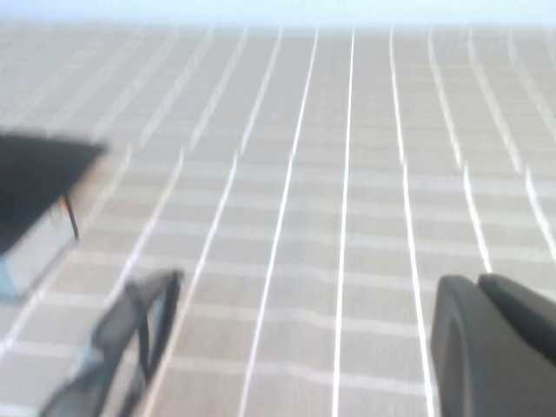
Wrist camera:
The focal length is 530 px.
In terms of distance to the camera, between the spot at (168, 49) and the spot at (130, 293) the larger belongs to the spot at (168, 49).
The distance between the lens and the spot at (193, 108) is 22 in.
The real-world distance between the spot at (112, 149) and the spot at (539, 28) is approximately 23 in.
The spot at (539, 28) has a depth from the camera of 28 in.
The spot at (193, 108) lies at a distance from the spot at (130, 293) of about 11 in.
